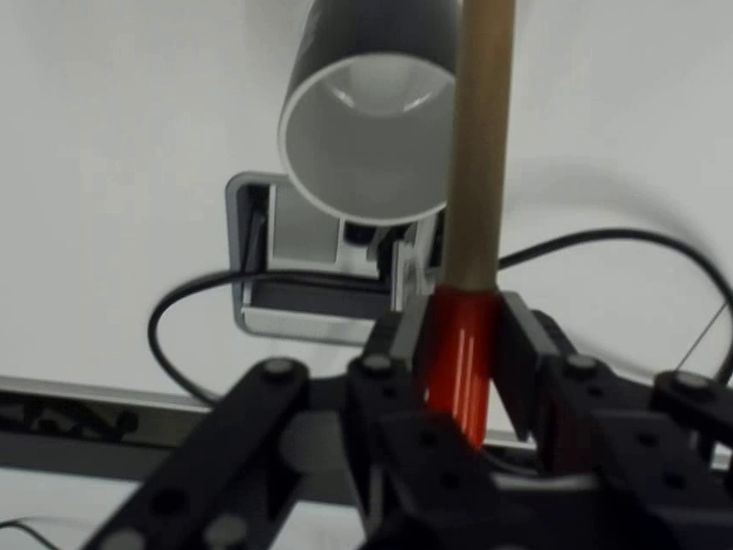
(1) what is distance of the spot at pixel (260, 139) to the camera
Answer in metres. Number only.
Solution: 0.365
(2) How far off is the spot at pixel (164, 300) from whoever took this picture? Answer in metres. Number only.
Solution: 0.468
(3) Checking: how far is the spot at pixel (260, 139) from the spot at pixel (496, 209)? Answer in metres. Number only.
Solution: 0.230
